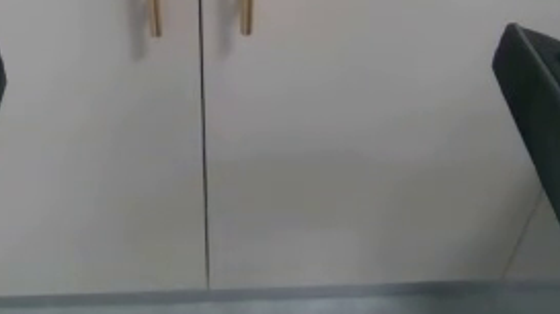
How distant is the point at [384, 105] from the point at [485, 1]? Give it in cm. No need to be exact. Roughly 15 centimetres in a straight line.
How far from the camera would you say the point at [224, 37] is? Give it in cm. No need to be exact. 63 centimetres.
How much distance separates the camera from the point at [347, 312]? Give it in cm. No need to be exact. 106 centimetres or so.
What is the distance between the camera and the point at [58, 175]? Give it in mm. I'd estimate 742 millimetres.
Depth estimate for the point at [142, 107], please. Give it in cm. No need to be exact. Somewhere near 68 centimetres.
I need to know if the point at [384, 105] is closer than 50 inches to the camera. yes
